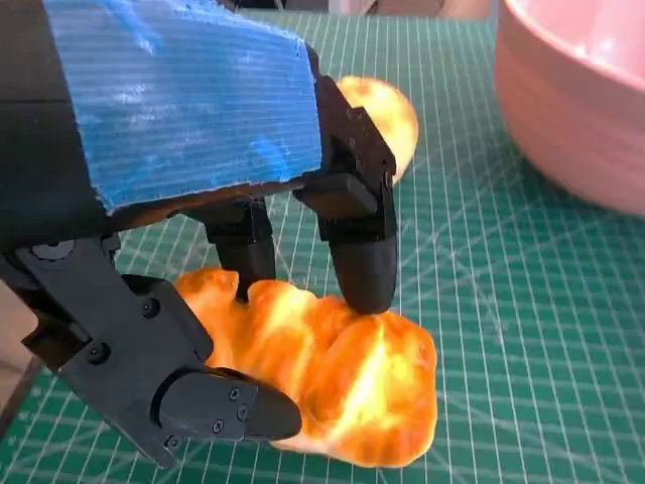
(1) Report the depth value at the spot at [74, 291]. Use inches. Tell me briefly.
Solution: The spot at [74, 291] is at a depth of 2.6 in.
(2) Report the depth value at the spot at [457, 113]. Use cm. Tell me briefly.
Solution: The spot at [457, 113] sits 29.8 cm from the camera.
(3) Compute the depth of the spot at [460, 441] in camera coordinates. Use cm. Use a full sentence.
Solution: The spot at [460, 441] has a depth from the camera of 16.1 cm.
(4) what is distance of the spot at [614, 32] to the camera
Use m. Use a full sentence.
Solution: The estimated depth of the spot at [614, 32] from the camera is 0.273 m.
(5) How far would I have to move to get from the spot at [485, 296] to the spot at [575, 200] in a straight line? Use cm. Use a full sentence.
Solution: In the real scene, the spot at [485, 296] and the spot at [575, 200] are separated by 10.0 cm, point to point.
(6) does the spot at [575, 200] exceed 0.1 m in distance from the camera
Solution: Yes.
